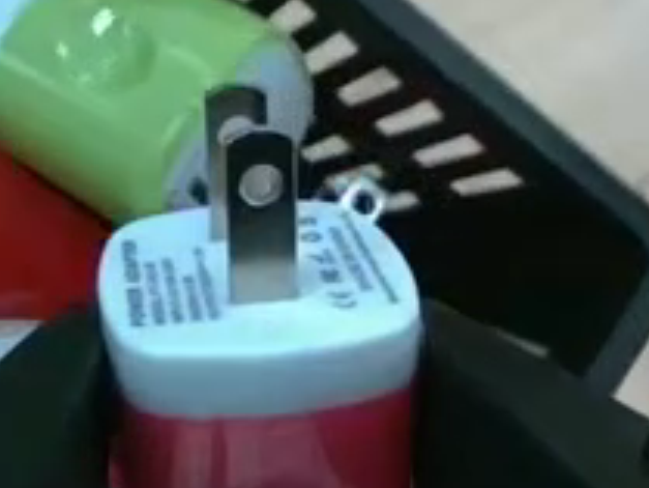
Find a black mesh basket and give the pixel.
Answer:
(473, 153)

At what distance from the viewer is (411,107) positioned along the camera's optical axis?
0.128 metres

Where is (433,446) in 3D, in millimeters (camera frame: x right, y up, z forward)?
(9, -18, 97)

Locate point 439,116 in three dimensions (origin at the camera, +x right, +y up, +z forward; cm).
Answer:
(1.4, 1.6, 12.8)

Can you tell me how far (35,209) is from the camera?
0.125m

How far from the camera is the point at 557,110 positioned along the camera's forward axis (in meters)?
0.187

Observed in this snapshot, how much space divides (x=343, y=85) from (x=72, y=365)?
60 mm

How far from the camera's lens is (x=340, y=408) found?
9.1 cm

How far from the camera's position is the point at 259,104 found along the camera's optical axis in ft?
0.320

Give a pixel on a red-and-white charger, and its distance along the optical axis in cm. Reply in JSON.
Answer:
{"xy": [262, 408], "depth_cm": 9.0}

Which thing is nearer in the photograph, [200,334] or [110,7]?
[200,334]

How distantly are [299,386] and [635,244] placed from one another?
5.6cm

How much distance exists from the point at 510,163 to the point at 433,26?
0.81 inches

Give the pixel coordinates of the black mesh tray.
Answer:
(582,265)

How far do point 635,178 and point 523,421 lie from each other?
0.123 metres

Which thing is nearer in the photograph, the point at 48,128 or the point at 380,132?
the point at 48,128

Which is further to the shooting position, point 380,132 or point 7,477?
point 380,132

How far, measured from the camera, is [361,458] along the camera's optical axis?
0.094 meters

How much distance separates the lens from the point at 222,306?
0.307 ft

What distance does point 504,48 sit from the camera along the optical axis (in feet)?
0.600
